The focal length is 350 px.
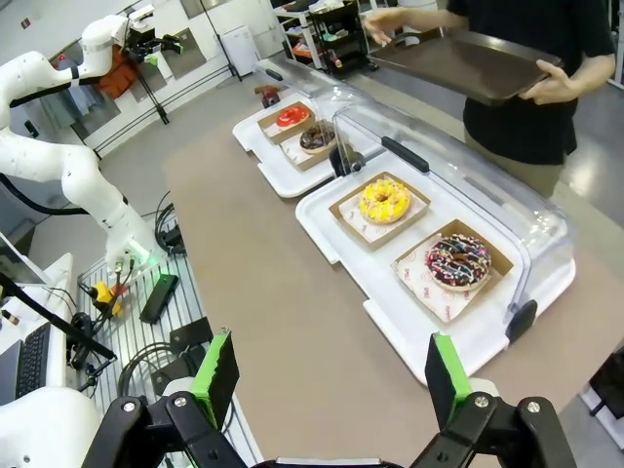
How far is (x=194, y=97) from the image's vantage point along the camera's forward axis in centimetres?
388.5

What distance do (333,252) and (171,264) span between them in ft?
1.928

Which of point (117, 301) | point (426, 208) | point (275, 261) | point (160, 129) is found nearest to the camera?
point (426, 208)

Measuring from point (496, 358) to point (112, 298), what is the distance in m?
0.950

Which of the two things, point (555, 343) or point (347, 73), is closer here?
point (555, 343)

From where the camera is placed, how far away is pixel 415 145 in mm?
455

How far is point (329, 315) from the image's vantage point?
21.68 inches

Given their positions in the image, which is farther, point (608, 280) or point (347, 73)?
point (347, 73)

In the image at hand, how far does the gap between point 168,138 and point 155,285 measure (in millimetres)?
2874

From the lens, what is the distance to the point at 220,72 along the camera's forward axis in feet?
12.693

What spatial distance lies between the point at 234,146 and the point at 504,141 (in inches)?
28.94

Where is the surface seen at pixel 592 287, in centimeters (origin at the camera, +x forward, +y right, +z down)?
(42.1, 43.3, 7.0)

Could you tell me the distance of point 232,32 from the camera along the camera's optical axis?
3.481m

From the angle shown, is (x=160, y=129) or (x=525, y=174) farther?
(x=160, y=129)

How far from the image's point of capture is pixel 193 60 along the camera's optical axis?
11.860 feet

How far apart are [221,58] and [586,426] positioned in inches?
179.84

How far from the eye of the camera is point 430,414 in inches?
15.92

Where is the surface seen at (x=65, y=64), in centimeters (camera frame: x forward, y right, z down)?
(281.1, -268.5, -192.9)

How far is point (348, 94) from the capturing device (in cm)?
63.9

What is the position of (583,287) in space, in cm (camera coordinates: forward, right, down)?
(42.6, 41.7, 6.9)

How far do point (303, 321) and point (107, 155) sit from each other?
421.3 centimetres

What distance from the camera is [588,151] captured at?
1.649 meters

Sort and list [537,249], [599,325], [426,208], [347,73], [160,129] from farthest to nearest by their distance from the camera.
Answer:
[160,129] → [347,73] → [426,208] → [599,325] → [537,249]
